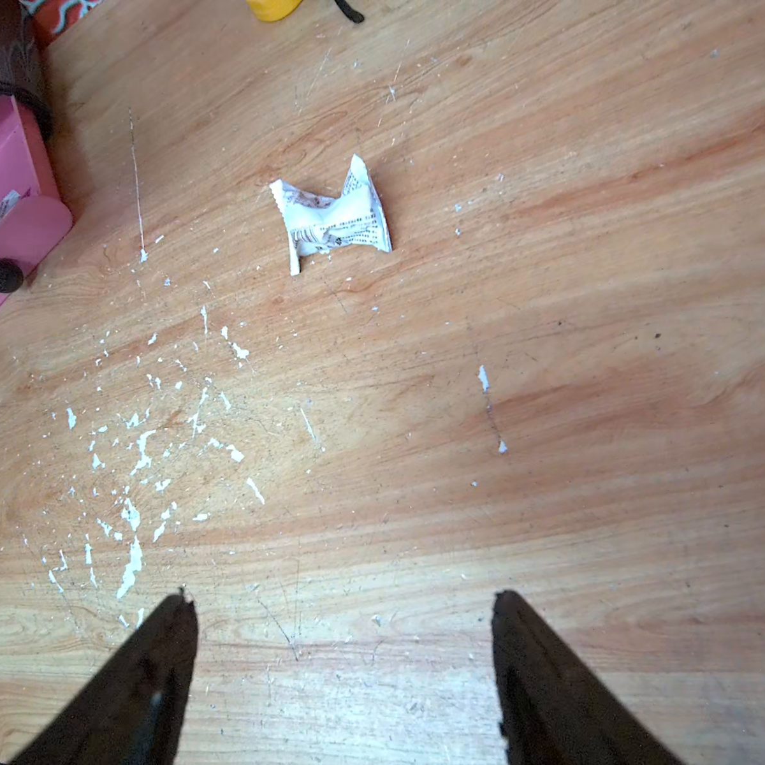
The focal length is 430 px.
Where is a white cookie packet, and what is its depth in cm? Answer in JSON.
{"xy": [325, 224], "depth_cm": 24.8}
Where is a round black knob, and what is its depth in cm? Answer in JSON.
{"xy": [2, 272], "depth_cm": 40.7}
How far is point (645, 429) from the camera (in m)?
0.19
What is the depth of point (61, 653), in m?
0.30
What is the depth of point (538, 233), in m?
0.23
